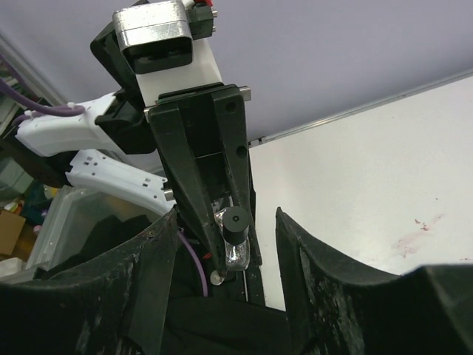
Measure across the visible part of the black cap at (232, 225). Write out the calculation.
Real size ≈ 1.4 cm
Endpoints: (223, 225), (248, 225)
Size in pixels = 248 - 223 = 25 px
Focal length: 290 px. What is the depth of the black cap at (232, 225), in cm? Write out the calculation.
Depth = focal length × real size / size in pixels = 290 × 1.4 / 25 = 16.2 cm
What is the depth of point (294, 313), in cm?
9.7
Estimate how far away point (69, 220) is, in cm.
80.5
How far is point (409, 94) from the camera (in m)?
0.678
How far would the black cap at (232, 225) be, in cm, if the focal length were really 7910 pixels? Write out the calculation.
Depth = focal length × real size / size in pixels = 7910 × 1.4 / 25 = 443.0 cm
